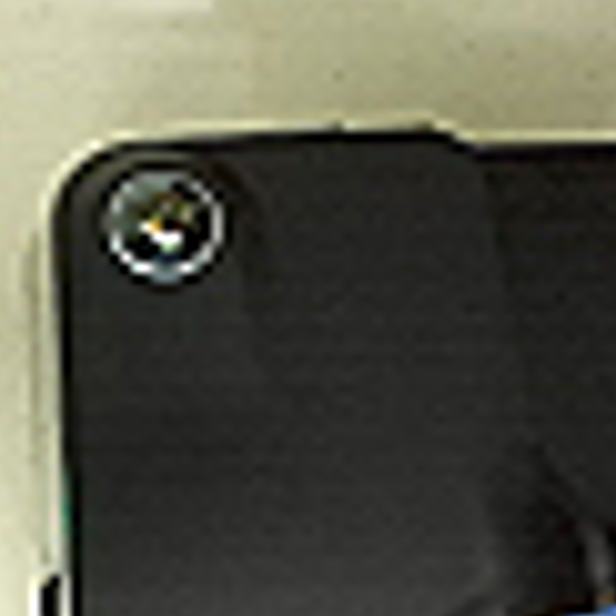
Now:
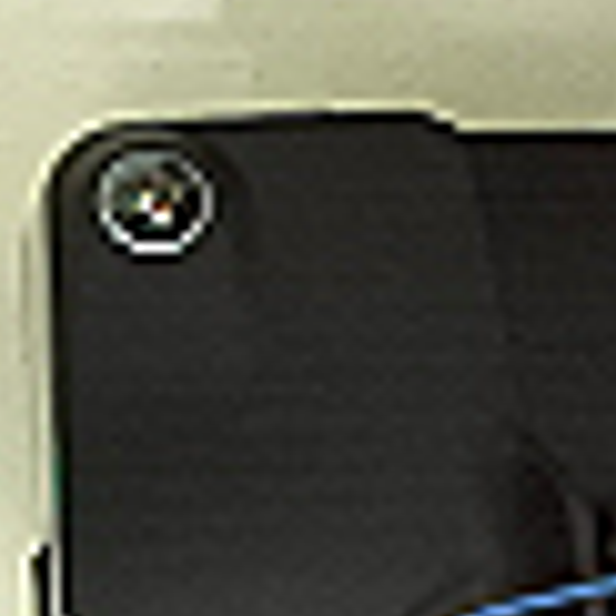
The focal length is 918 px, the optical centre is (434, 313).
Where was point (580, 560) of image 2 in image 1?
[595, 597]
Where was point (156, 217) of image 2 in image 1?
[165, 239]
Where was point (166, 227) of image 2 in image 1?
[176, 249]
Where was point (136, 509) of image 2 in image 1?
[145, 541]
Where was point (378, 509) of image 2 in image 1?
[390, 540]
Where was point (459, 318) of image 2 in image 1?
[472, 342]
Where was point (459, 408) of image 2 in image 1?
[472, 436]
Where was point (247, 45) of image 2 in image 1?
[252, 46]
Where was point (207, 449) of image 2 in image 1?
[216, 478]
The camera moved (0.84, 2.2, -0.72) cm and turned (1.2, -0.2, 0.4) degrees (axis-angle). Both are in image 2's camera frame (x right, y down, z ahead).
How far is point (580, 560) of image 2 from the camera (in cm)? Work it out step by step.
Match in image 1: (595, 597)
Lens distortion: small
Without the rotation = (595, 597) rotated by (-1.2, 0.2, -0.4) degrees = (601, 617)
Parallax in y = 617 - 560 = 57 px
Pixels from centre = 617 - 313 = 304 px
Depth = (focal length * move down - pixels from centre * move ahead) / parallax = (918 * 2.2 - 304 * (-0.72)) / 57 = (2019.6 - (-218.88)) / 57 = 2238.48 / 57 = 39.3 cm
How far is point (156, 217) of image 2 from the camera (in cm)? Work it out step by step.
Match in image 1: (165, 239)
Lens distortion: small
Without the rotation = (165, 239) rotated by (-1.2, 0.2, -0.4) degrees = (168, 260)
Parallax in y = 260 - 217 = 43 px
Pixels from centre = 260 - 313 = -53 px
Depth = (focal length * move down - pixels from centre * move ahead) / parallax = (918 * 2.2 - (-53) * (-0.72)) / 43 = (2019.6 - 38.16) / 43 = 1981.44 / 43 = 46.1 cm
